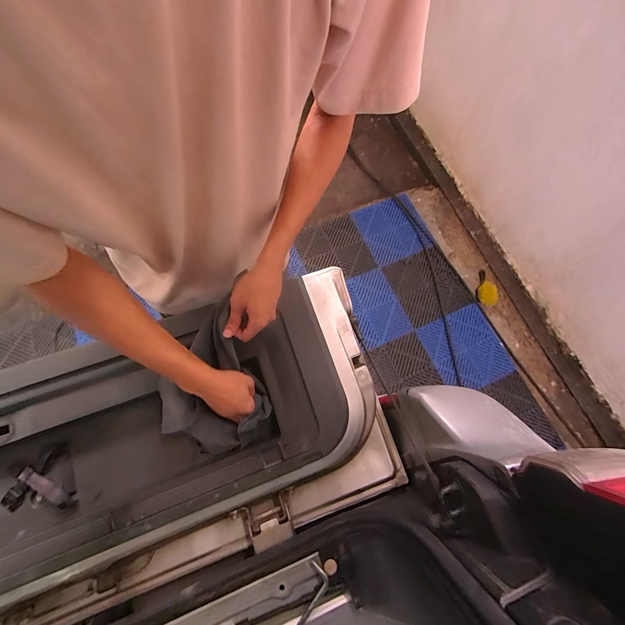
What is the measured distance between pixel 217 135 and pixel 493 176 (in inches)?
70.54

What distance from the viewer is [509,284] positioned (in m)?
1.535

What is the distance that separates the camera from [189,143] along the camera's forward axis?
0.856ft

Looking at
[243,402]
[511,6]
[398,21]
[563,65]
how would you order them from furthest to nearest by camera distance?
[511,6] > [563,65] > [243,402] > [398,21]

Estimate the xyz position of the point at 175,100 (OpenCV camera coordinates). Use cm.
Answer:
(-11.2, -17.3, 22.4)

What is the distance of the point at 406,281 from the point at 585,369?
98.6 centimetres

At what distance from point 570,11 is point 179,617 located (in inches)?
81.43

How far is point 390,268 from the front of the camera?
1.561 metres

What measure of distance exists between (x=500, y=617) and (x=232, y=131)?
49.5cm

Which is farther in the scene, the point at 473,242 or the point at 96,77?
the point at 473,242

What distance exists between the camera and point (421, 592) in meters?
0.369

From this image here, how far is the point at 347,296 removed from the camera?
585 millimetres

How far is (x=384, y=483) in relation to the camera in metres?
0.512

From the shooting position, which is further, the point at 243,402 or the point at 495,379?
the point at 495,379

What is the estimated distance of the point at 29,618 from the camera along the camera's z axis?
43.0cm

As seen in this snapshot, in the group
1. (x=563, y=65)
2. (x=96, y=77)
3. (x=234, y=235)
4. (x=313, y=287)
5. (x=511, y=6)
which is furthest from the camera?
(x=511, y=6)

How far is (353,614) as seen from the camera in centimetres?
42.8

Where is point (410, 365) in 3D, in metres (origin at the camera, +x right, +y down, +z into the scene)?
(0.502, 0.272, 1.398)

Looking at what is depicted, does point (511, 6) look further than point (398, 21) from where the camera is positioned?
Yes

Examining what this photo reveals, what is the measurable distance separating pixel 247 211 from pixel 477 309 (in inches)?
58.62

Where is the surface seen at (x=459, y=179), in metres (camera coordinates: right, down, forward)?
(0.901, -0.814, 1.672)

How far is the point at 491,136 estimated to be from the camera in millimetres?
1451

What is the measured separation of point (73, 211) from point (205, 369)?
10.59 inches
